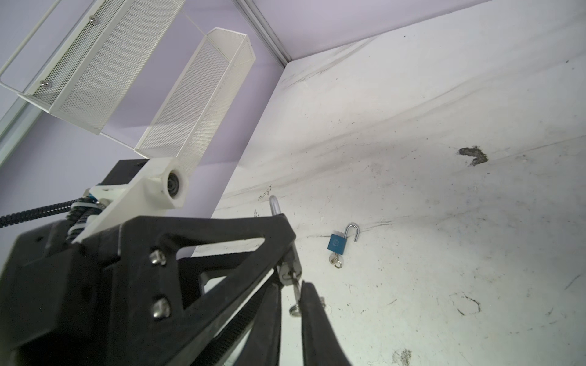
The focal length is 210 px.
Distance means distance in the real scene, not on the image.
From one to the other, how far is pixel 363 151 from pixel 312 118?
0.170m

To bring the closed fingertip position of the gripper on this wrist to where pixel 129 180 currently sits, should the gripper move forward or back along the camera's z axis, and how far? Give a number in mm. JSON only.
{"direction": "forward", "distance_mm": 47}

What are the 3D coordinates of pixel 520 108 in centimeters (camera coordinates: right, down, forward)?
(29.0, -8.0, 25.7)

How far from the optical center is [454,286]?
0.227m

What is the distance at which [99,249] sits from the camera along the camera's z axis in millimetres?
89

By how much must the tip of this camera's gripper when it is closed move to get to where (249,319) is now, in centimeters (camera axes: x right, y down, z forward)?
(-2.1, 2.4, 2.0)

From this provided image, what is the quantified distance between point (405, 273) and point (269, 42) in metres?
0.697

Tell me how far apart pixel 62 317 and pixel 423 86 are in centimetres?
45.5

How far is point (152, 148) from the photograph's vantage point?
47.8cm

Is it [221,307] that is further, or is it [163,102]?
[163,102]

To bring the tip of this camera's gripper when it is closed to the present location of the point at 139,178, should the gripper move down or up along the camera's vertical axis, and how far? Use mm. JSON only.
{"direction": "up", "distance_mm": 49}

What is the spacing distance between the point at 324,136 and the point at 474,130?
0.244 m

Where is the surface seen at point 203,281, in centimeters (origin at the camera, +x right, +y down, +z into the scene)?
(-5.5, 6.3, 13.2)

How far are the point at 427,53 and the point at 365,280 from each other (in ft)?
1.256

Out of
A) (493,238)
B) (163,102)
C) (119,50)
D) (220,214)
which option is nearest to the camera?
(493,238)

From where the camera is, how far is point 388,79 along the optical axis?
1.320 feet

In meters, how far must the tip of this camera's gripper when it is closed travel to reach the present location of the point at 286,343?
0.286

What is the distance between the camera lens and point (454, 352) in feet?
0.682

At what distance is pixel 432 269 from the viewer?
244mm

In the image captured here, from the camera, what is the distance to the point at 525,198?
8.74 inches

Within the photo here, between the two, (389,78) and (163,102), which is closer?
(389,78)

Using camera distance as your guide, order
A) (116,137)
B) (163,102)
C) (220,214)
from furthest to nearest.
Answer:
(220,214), (163,102), (116,137)

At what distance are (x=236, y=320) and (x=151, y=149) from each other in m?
0.484

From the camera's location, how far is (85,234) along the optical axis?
10.7 cm

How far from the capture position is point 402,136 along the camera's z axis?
1.104 feet

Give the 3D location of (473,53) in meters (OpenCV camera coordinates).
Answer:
(0.289, -0.181, 0.322)
